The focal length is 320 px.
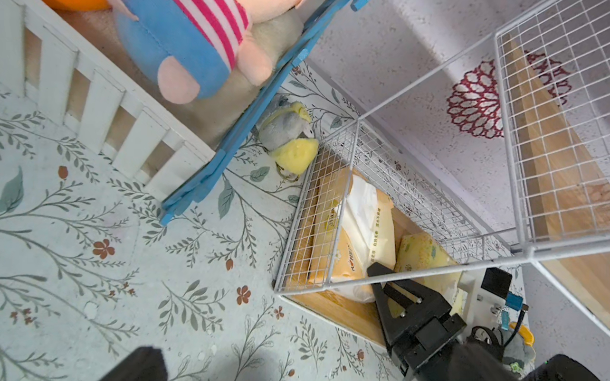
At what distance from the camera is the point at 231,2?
0.740 feet

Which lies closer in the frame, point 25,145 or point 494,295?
point 25,145

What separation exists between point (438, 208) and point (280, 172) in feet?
1.175

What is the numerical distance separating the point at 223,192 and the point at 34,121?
157mm

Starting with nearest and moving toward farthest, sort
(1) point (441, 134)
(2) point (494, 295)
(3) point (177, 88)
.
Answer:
(3) point (177, 88), (2) point (494, 295), (1) point (441, 134)

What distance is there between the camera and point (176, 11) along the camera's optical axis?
0.695 ft

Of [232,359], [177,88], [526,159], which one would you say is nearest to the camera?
[526,159]

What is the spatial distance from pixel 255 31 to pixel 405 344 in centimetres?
31.7

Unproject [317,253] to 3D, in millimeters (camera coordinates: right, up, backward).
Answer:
(12, -59, -322)

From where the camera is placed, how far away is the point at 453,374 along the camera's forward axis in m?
0.101

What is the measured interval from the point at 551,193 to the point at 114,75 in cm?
26.1

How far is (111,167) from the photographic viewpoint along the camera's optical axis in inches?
10.84

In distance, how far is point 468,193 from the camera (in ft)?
2.304

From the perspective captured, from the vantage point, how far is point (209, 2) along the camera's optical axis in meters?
0.218

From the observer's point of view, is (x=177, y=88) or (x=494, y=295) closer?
(x=177, y=88)

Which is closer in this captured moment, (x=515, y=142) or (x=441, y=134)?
(x=515, y=142)

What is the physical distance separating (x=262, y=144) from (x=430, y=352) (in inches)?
10.71

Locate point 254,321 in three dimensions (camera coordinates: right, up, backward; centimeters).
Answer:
(-4.9, -11.9, -31.6)

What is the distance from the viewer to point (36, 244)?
0.764 feet

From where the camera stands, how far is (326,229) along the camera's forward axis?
32.9cm

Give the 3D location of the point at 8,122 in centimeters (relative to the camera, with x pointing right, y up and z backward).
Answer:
(-21.7, 4.7, -24.1)

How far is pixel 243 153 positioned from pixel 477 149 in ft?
1.534

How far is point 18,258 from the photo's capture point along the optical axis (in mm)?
225
